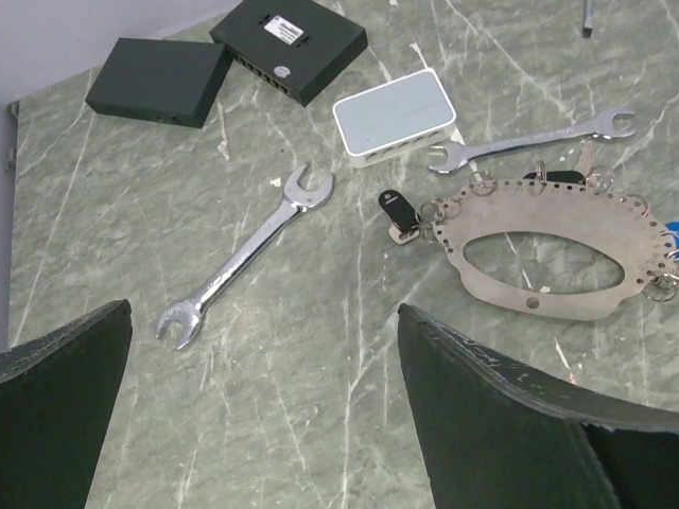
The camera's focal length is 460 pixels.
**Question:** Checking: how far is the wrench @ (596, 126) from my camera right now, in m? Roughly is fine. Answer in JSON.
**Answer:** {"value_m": 0.39}

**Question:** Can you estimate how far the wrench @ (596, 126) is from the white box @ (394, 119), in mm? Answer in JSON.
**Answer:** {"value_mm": 172}

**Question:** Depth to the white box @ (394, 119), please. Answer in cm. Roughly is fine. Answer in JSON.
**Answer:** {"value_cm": 43}

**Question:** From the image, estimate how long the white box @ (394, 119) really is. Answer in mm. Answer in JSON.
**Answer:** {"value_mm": 103}

